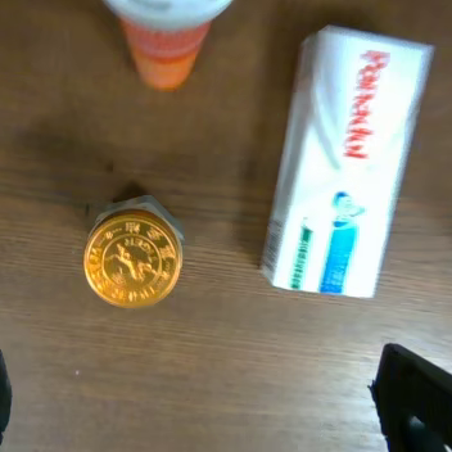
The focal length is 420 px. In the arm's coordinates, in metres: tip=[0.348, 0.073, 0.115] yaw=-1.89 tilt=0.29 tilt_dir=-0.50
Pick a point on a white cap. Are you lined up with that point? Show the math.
White cap: pixel (165, 9)
Where the gripper would land: (183, 274)
Offset right in the picture ≈ -0.005 m
Offset up in the picture ≈ 0.073 m
Picture right, in the arm's axes = (cos(yaw), sin(yaw)) = (cos(-1.89), sin(-1.89)) = (-0.314, -0.949)
Picture up, in the arm's axes = (-sin(yaw), cos(yaw)) = (0.949, -0.314)
Move = offset right * picture right + offset up * picture up = -0.005 * (-0.314, -0.949) + 0.073 * (0.949, -0.314) = (0.071, -0.018) m
Target = tip + move = (0.348, 0.073) + (0.071, -0.018) = (0.419, 0.055) m
Length of the move = sqrt(0.071^2 + (-0.018)^2) = 0.073 m
Lined up (within 0.02 m)? 0.073 >= 0.02, so no
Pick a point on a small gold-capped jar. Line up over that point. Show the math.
Small gold-capped jar: pixel (134, 252)
Where the gripper would land: (183, 274)
Offset right in the picture ≈ -0.019 m
Offset up in the picture ≈ 0.010 m
Picture right, in the arm's axes = (cos(yaw), sin(yaw)) = (cos(-1.89), sin(-1.89)) = (-0.314, -0.949)
Picture up, in the arm's axes = (-sin(yaw), cos(yaw)) = (0.949, -0.314)
Move = offset right * picture right + offset up * picture up = -0.019 * (-0.314, -0.949) + 0.010 * (0.949, -0.314) = (0.015, 0.015) m
Target = tip + move = (0.348, 0.073) + (0.015, 0.015) = (0.363, 0.088) m
Length of the move = sqrt(0.015^2 + 0.015^2) = 0.021 m
Lined up before moving (within 0.02 m)? 0.021 >= 0.02, so no
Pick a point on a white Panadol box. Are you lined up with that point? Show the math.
White Panadol box: pixel (362, 72)
Where the gripper would land: (183, 274)
Offset right in the picture ≈ 0.080 m
Offset up in the picture ≈ 0.084 m
Picture right, in the arm's axes = (cos(yaw), sin(yaw)) = (cos(-1.89), sin(-1.89)) = (-0.314, -0.949)
Picture up, in the arm's axes = (-sin(yaw), cos(yaw)) = (0.949, -0.314)
Move = offset right * picture right + offset up * picture up = 0.080 * (-0.314, -0.949) + 0.084 * (0.949, -0.314) = (0.055, -0.102) m
Target = tip + move = (0.348, 0.073) + (0.055, -0.102) = (0.403, -0.029) m
Length of the move = sqrt(0.055^2 + (-0.102)^2) = 0.116 m
Lined up (within 0.02 m)? 0.116 >= 0.02, so no
